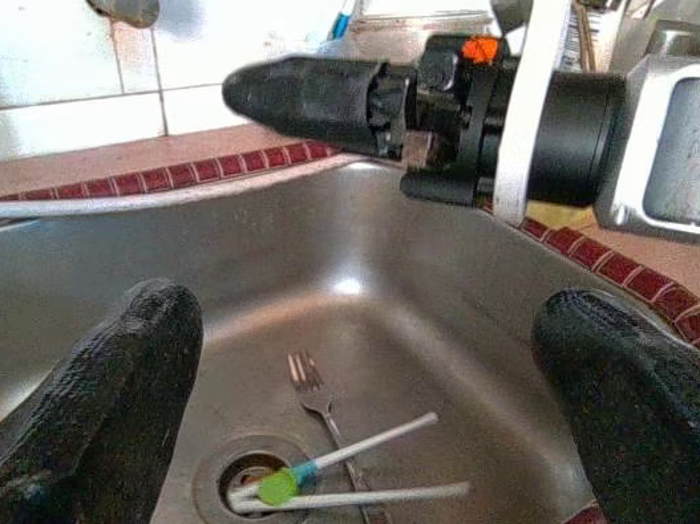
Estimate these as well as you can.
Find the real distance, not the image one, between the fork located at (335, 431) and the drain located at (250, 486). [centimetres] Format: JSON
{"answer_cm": 7.3}
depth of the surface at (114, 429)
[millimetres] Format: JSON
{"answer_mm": 65}
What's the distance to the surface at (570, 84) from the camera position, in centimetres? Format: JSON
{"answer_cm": 17.8}
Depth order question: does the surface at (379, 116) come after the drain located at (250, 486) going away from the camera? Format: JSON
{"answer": false}
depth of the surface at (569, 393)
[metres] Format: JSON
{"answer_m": 0.092}
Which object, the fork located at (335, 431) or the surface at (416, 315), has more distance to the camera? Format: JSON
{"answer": "surface at (416, 315)"}
